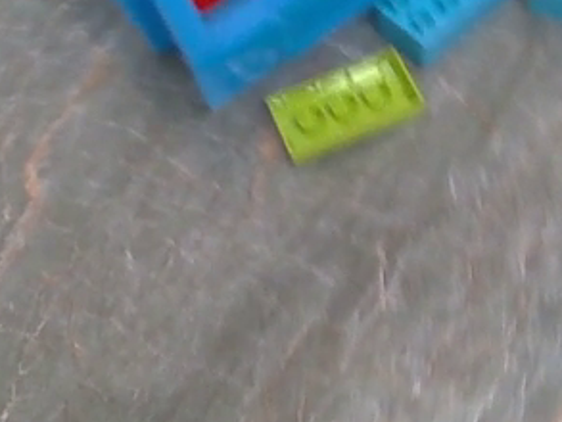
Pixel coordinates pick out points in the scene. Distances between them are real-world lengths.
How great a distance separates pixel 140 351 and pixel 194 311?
28mm

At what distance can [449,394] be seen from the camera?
291 millimetres

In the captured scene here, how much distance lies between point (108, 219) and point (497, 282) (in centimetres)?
17.4

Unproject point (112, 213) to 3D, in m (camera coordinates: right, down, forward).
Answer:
(-0.076, 0.002, 0.347)

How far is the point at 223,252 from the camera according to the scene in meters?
0.331

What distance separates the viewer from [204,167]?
0.351m

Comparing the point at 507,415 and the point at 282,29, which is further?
the point at 282,29

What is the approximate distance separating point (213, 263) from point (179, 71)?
10.4cm

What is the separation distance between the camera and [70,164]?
0.362m

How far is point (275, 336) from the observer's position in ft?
1.020

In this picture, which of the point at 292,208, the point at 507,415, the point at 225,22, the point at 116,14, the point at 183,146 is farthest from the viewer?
the point at 116,14

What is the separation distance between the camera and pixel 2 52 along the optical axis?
1.303 feet

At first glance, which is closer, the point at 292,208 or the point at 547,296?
the point at 547,296

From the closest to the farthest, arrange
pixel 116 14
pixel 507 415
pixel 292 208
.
pixel 507 415
pixel 292 208
pixel 116 14

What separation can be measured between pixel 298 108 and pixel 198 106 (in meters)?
0.051

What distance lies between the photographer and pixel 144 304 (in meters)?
0.326

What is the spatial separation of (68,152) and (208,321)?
0.368 feet

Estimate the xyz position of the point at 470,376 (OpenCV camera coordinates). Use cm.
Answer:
(7.5, 6.6, 29.2)

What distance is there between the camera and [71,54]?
15.37 inches

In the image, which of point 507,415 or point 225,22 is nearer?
point 507,415

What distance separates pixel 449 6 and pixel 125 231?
0.178 meters

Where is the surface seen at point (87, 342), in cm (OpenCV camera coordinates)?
(-8.2, 5.6, 32.2)

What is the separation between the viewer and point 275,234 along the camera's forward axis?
331 millimetres
